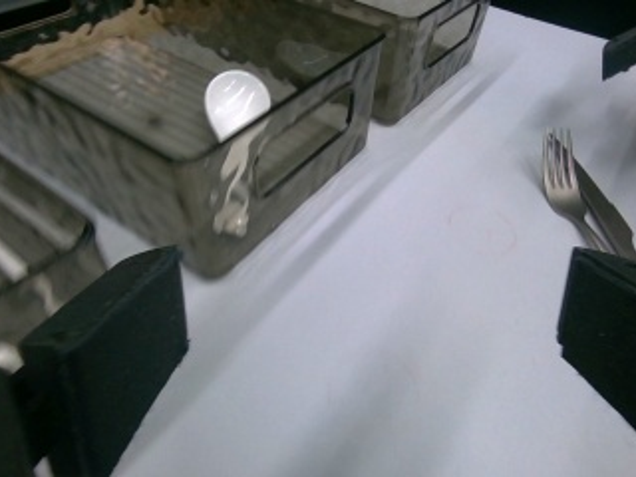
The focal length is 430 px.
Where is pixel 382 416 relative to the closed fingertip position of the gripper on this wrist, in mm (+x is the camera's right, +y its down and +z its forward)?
(13, 66, 65)

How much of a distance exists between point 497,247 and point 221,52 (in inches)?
10.62

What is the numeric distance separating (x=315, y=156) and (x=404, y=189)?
2.57 inches

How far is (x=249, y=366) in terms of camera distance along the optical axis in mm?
190

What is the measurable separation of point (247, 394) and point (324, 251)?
8.5 centimetres

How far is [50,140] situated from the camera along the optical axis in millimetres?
224

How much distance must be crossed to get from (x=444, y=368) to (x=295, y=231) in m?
0.11

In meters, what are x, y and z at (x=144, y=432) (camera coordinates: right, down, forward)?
(-0.068, 0.076, 0.171)

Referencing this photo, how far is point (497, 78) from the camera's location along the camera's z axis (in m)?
0.37

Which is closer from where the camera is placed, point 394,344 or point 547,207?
point 394,344

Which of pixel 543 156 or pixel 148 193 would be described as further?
pixel 543 156

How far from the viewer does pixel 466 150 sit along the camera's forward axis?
298mm

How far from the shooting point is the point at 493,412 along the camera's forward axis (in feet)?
0.59

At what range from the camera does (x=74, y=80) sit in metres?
0.34

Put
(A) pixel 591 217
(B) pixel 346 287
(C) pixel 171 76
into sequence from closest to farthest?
(B) pixel 346 287, (A) pixel 591 217, (C) pixel 171 76

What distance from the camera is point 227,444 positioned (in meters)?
0.17

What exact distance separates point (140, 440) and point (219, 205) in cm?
9.8

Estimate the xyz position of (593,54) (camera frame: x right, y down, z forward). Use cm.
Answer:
(26.7, -17.8, 40.5)

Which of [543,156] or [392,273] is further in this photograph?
[543,156]

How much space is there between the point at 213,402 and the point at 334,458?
0.177 feet

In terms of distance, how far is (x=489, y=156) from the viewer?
294 mm

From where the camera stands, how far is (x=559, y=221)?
0.26m

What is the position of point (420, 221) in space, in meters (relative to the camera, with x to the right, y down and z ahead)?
(0.060, -0.010, 0.251)

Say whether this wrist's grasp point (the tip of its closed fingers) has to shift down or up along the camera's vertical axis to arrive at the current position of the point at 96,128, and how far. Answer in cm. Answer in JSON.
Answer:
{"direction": "up", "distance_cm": 5.3}

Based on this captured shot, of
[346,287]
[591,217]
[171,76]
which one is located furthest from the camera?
[171,76]

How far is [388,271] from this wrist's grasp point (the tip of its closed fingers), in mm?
116

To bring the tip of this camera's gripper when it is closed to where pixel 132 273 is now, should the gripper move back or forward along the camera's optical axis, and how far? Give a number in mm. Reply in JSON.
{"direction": "back", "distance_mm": 31}
